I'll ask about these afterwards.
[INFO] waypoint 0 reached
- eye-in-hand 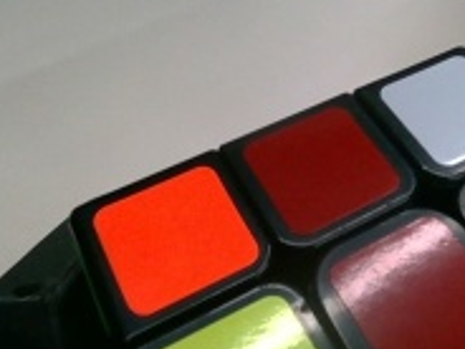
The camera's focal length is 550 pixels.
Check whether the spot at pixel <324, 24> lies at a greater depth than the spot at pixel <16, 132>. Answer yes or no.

yes

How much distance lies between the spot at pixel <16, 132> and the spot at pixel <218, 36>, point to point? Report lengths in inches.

about 3.0 inches

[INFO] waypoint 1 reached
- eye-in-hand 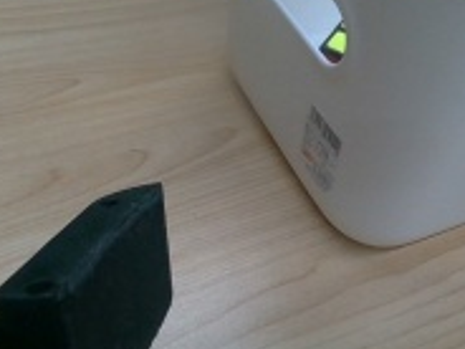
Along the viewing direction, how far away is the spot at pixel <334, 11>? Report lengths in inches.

about 13.5 inches

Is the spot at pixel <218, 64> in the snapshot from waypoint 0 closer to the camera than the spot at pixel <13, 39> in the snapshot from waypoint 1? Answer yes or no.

yes

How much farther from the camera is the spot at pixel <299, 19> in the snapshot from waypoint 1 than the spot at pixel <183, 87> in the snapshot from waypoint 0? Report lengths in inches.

4.7 inches

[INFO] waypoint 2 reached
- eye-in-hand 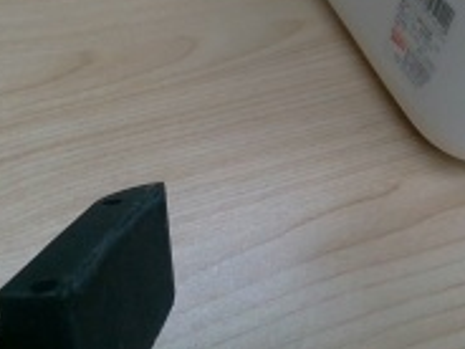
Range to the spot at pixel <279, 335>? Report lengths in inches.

about 6.5 inches

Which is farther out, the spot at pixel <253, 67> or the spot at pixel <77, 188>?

the spot at pixel <253, 67>

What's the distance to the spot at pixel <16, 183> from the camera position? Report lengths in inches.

about 7.5 inches

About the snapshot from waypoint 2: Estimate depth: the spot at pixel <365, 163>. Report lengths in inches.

about 8.1 inches

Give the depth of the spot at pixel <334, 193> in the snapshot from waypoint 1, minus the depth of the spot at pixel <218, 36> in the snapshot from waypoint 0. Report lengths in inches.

1.2 inches

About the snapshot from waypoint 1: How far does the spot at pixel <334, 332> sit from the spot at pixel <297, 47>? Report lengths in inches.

about 4.8 inches

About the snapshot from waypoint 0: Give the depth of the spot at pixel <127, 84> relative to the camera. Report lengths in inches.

about 7.8 inches

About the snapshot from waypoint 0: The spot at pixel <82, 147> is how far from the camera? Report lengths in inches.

about 8.1 inches

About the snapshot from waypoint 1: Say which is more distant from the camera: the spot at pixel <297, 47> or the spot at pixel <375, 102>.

the spot at pixel <297, 47>

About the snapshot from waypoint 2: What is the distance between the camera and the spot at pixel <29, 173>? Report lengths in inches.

about 7.6 inches

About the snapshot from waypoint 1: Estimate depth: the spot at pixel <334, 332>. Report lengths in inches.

about 9.1 inches

